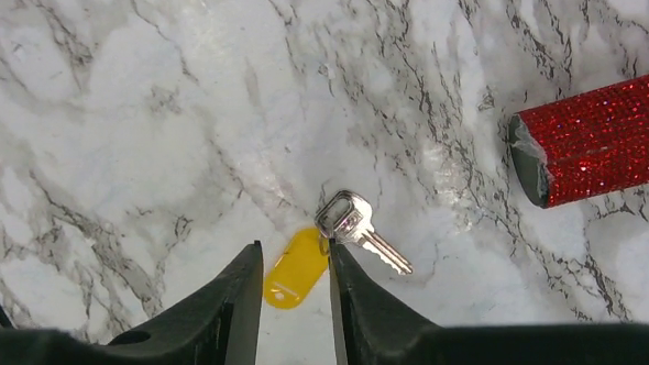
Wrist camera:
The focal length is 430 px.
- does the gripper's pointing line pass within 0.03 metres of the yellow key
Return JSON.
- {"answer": false}
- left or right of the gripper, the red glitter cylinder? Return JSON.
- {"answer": "right"}
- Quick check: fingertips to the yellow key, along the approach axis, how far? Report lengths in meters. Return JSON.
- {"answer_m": 0.029}
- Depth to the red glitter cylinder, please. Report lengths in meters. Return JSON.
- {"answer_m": 0.147}
